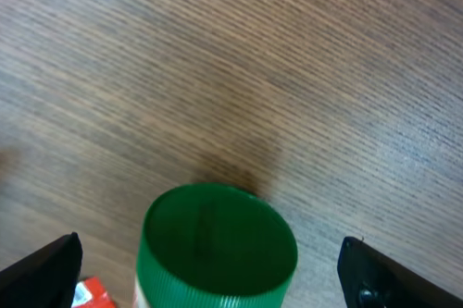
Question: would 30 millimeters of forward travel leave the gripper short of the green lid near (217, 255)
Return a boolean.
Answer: false

